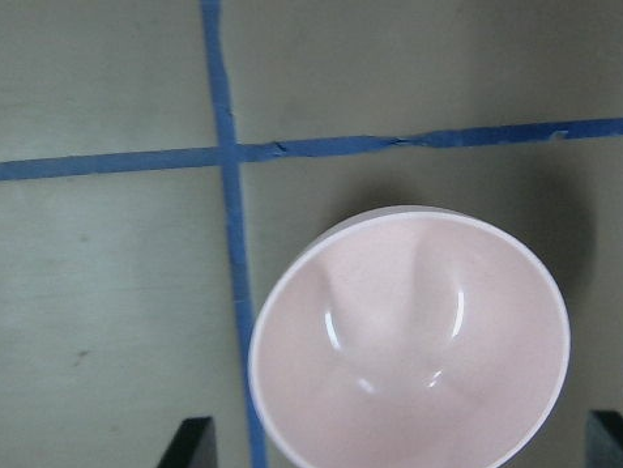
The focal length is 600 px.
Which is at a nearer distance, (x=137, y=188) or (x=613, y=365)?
(x=137, y=188)

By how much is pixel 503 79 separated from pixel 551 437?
0.739 ft

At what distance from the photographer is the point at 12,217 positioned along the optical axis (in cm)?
32.6

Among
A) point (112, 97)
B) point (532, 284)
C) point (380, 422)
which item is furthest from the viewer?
point (380, 422)

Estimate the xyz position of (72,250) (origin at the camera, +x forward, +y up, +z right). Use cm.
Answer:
(33.2, -0.8, -12.7)

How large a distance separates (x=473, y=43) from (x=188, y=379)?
0.799 ft

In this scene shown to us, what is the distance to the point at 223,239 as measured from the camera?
33.0 centimetres

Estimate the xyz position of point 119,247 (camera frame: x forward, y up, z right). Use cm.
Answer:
(33.1, -0.7, -10.2)

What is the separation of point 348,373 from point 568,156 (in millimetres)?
170

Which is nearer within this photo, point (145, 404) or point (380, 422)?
point (380, 422)

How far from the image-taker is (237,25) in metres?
0.293

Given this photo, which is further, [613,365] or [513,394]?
[613,365]

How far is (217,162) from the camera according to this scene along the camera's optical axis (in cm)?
31.6

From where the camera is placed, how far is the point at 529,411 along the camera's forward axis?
0.977ft

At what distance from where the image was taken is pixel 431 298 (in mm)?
336

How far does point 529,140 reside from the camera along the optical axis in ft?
1.018

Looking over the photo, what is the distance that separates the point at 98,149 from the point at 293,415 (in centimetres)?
16.6

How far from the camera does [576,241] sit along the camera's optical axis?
1.080ft

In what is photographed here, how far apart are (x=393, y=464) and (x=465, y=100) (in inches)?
7.52

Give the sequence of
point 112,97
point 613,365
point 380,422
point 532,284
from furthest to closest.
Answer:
point 613,365 > point 380,422 > point 112,97 > point 532,284

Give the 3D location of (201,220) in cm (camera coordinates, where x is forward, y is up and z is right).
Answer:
(32.6, 0.7, -5.8)

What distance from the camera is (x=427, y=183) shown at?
0.319 m

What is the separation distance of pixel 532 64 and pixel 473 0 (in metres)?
0.045
